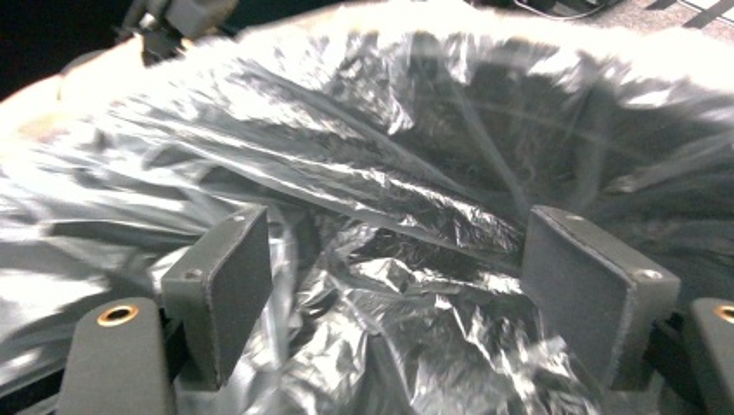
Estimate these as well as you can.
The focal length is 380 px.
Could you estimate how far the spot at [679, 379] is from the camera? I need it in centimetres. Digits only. 6.1
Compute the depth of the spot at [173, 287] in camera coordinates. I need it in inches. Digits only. 2.6
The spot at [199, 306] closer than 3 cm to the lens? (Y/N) N
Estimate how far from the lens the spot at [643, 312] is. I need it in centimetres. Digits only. 6.5
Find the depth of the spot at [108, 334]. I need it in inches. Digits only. 2.3
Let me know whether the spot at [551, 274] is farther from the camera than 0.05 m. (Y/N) Y
